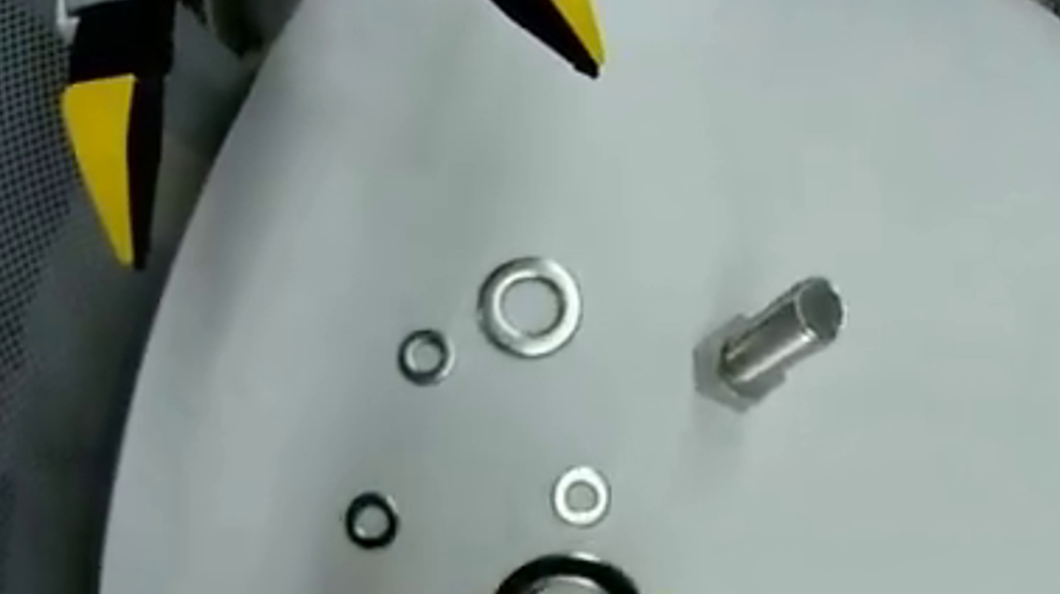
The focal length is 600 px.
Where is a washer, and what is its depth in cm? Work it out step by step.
Location: (531, 270)
Edge pixels: (480, 308), (579, 308)
Span in the image = 579 - 480 = 99 px
True span ~ 3.4 cm
Depth = focal length * true span / span in the image = 600 * 3.4 / 99 = 20.6 cm
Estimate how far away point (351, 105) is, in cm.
22.9
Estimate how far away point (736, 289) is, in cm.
21.5
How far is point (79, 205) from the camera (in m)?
0.178
